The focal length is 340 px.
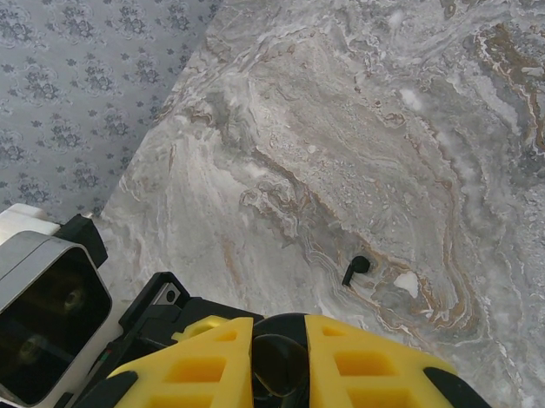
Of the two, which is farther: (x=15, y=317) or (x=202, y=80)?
(x=202, y=80)

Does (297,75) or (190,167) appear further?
(190,167)

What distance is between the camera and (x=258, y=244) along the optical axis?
0.390 metres

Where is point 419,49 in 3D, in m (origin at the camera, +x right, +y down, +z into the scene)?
(0.152, -0.160, 0.346)

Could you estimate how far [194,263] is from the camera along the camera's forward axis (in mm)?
442

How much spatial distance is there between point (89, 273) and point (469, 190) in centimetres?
27.9

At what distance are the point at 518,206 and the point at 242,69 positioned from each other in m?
0.405

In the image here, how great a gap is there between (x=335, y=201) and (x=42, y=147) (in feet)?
1.698

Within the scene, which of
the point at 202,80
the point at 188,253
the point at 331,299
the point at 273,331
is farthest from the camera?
the point at 202,80

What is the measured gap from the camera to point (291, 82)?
0.442m

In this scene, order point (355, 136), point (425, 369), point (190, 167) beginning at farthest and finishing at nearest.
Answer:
point (190, 167)
point (355, 136)
point (425, 369)

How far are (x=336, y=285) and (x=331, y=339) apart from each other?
254mm

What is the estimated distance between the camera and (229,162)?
0.464m

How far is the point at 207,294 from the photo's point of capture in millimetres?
412

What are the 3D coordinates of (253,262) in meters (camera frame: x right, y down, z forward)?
(-0.022, 0.067, 0.386)

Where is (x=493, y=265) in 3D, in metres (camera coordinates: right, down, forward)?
(0.166, 0.046, 0.252)

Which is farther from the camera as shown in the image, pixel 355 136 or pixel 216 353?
pixel 355 136

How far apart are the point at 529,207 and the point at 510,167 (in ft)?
0.116

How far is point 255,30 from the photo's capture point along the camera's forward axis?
1.719 feet

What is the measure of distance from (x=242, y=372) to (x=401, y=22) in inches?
16.19

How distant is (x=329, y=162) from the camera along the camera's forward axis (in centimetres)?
36.7

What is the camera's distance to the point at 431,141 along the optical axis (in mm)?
309

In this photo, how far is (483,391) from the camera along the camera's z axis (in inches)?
9.13
